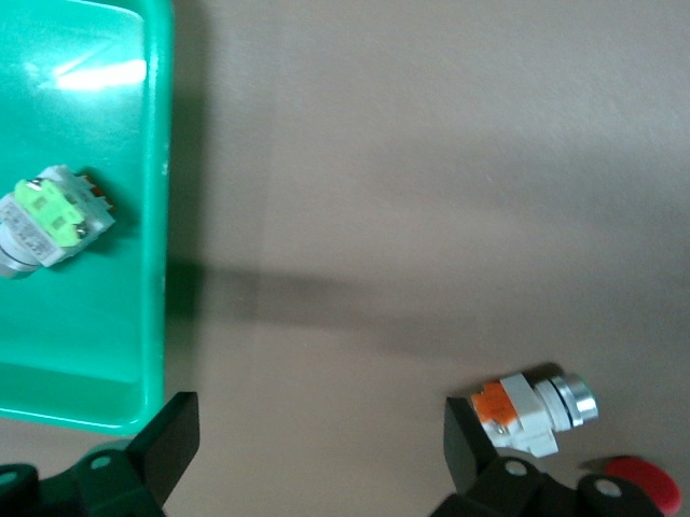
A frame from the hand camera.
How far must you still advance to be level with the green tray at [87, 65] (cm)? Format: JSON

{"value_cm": 5.4}

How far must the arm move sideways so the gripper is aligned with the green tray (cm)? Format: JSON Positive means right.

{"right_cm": -11.8}

